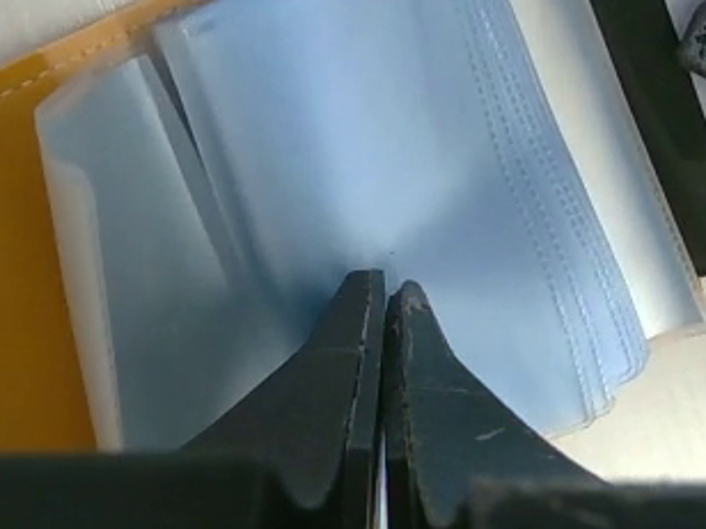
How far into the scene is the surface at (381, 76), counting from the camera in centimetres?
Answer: Roughly 14.4 cm.
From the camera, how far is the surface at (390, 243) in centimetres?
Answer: The surface at (390, 243) sits about 14.8 cm away.
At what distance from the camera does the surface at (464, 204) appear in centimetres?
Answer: 15.2 cm.
